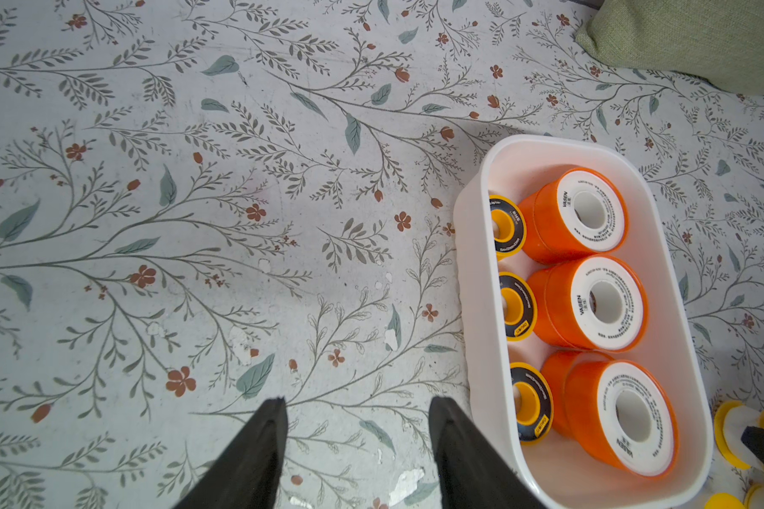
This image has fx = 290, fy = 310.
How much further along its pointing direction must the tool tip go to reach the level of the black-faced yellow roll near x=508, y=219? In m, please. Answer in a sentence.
Counting only the direction the gripper points, the black-faced yellow roll near x=508, y=219 is ahead of the jaw tips by 0.18 metres.
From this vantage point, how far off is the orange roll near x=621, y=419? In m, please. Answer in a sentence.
The range from the camera to the orange roll near x=621, y=419 is 0.22 metres.
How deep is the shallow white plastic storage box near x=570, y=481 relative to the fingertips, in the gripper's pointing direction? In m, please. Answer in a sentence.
To be level with the shallow white plastic storage box near x=570, y=481, the gripper must still advance 0.05 metres.
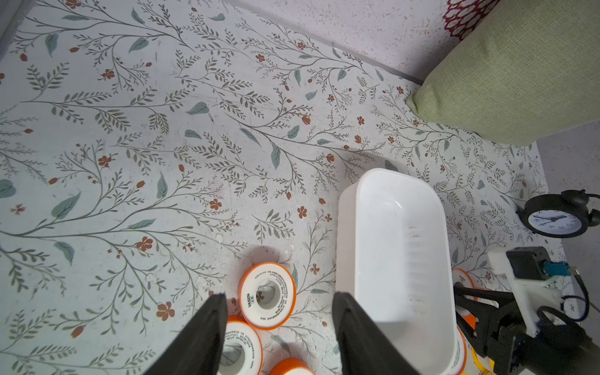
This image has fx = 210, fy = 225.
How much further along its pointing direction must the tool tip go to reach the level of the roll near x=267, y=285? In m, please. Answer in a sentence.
Counting only the direction the gripper points, the roll near x=267, y=285 is ahead of the jaw tips by 0.13 metres.
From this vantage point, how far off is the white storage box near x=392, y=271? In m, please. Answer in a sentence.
The range from the camera to the white storage box near x=392, y=271 is 0.33 metres.
